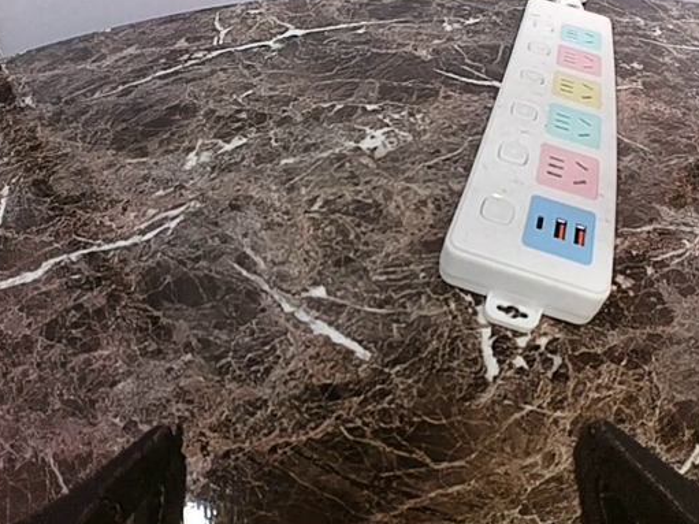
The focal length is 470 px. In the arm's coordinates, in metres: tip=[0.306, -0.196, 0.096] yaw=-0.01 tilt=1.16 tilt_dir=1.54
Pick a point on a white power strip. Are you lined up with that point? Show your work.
White power strip: pixel (531, 234)
Where the gripper would land if lowered straight down: (377, 502)
Error right in the image ~ 0.069 m
Error up in the image ~ 0.108 m
Image right, in the arm's axes = (cos(yaw), sin(yaw)) = (cos(-0.01), sin(-0.01)) = (1.000, -0.010)
Image up, in the arm's axes = (-sin(yaw), cos(yaw)) = (0.010, 1.000)
Move = error right * image right + error up * image up = 0.069 * (1.000, -0.010) + 0.108 * (0.010, 1.000) = (0.070, 0.107) m
Target = tip + move = (0.306, -0.196) + (0.070, 0.107) = (0.376, -0.089) m
Length of the move = sqrt(0.070**2 + 0.107**2) = 0.128 m
Lined up (within 0.02 m)? 0.128 >= 0.02, so no
